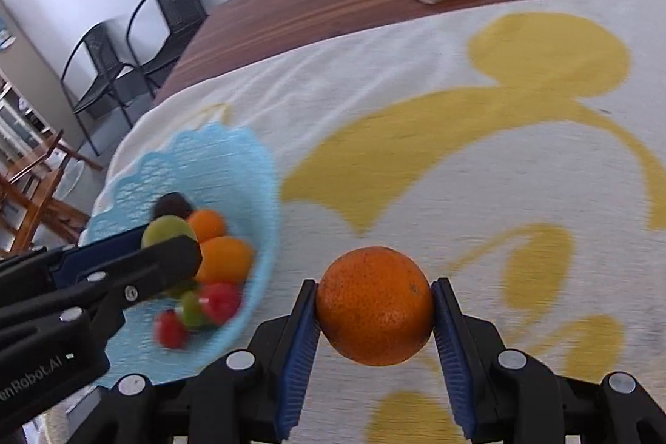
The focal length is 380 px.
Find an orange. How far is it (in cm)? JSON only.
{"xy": [374, 301], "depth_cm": 10.2}
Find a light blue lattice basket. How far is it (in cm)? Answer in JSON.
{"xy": [219, 167], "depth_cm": 28.9}
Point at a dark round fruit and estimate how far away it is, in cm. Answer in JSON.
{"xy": [172, 202], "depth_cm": 27.6}
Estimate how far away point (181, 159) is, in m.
0.29
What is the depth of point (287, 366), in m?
0.08
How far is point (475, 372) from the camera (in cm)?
7.4
